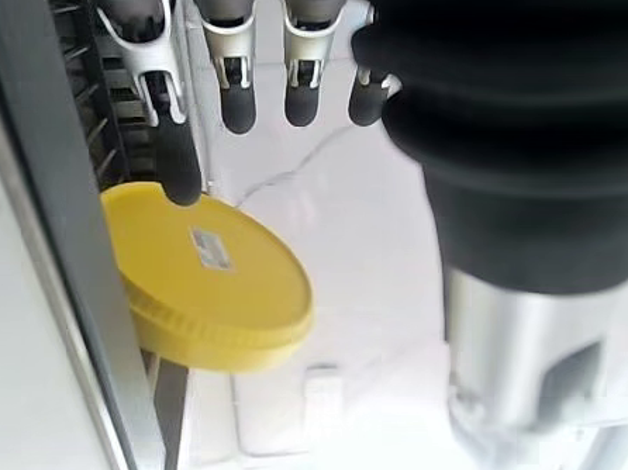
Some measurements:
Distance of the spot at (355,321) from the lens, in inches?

about 33.6 inches

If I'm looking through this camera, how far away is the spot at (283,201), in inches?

about 27.6 inches

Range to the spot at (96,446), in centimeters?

about 15.0 centimeters

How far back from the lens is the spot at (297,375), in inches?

about 35.3 inches

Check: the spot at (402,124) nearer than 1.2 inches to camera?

no

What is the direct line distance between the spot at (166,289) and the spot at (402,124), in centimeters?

about 24.7 centimeters

